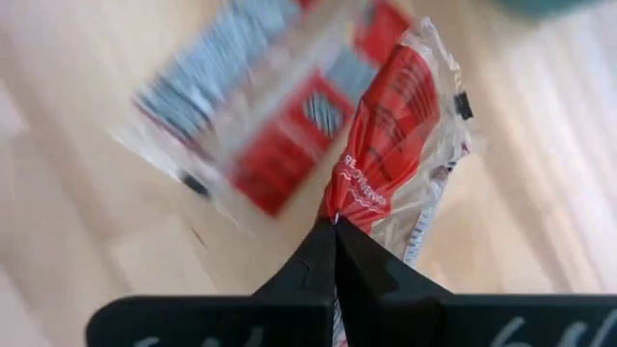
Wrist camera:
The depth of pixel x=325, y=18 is twenty-one centimetres.
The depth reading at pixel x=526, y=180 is twenty-five centimetres.
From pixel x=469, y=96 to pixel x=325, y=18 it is twelve centimetres.
